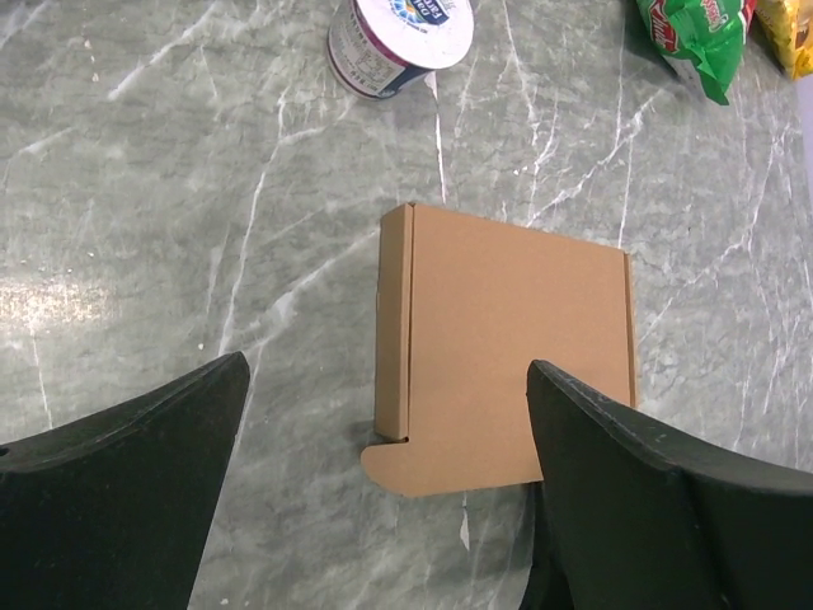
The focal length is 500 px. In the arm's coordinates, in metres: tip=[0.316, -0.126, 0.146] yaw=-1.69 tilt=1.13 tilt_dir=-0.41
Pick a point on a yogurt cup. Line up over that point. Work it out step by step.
Yogurt cup: pixel (385, 43)
Going straight down, the gripper lands at: (261, 375)
Offset right in the picture ≈ 0.031 m
Offset up in the picture ≈ 0.163 m
Picture right, in the arm's axes = (cos(yaw), sin(yaw)) = (cos(-1.69), sin(-1.69)) = (-0.119, -0.993)
Picture up, in the arm's axes = (-sin(yaw), cos(yaw)) = (0.993, -0.119)
Move = offset right × picture right + offset up × picture up = 0.031 × (-0.119, -0.993) + 0.163 × (0.993, -0.119) = (0.158, -0.050) m
Goal = tip + move = (0.316, -0.126) + (0.158, -0.050) = (0.474, -0.176) m
Distance to move = √(0.158² + (-0.050)²) = 0.166 m
Lined up before moving (within 0.02 m)? 0.166 ≥ 0.02, so no
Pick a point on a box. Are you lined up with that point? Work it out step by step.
Box: pixel (480, 298)
Going straight down, the gripper lands at: (261, 375)
Offset right in the picture ≈ 0.119 m
Offset up in the picture ≈ 0.049 m
Picture right, in the arm's axes = (cos(yaw), sin(yaw)) = (cos(-1.69), sin(-1.69)) = (-0.119, -0.993)
Picture up, in the arm's axes = (-sin(yaw), cos(yaw)) = (0.993, -0.119)
Move = offset right × picture right + offset up × picture up = 0.119 × (-0.119, -0.993) + 0.049 × (0.993, -0.119) = (0.034, -0.124) m
Goal = tip + move = (0.316, -0.126) + (0.034, -0.124) = (0.350, -0.250) m
Distance to move = √(0.034² + (-0.124)²) = 0.129 m
Lined up (within 0.02 m)? 0.129 ≥ 0.02, so no
